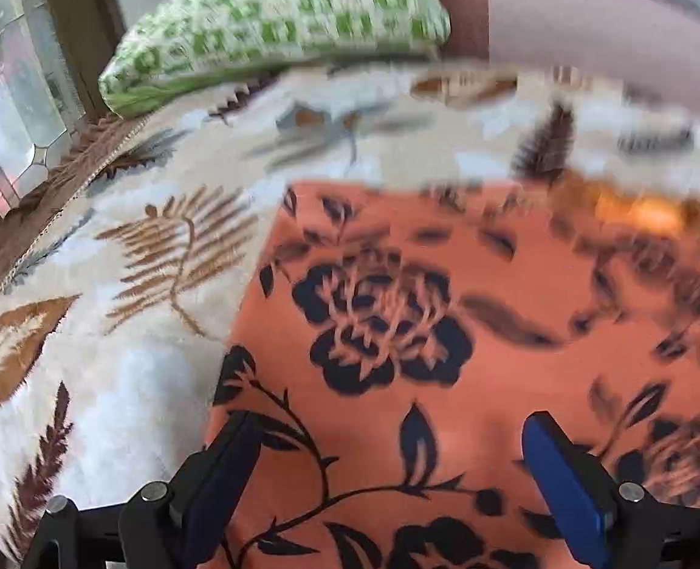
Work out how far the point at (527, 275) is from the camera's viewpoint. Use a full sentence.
The z-distance from the camera to the point at (527, 275) is 16.7 centimetres.
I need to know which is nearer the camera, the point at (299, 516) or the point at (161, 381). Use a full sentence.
Of the point at (161, 381) and the point at (299, 516), the one nearer the lens is the point at (299, 516).
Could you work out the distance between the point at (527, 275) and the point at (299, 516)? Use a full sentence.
The point at (299, 516) lies at a distance from the point at (527, 275) of about 14.7 centimetres.
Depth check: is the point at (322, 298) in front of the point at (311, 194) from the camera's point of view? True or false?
True.
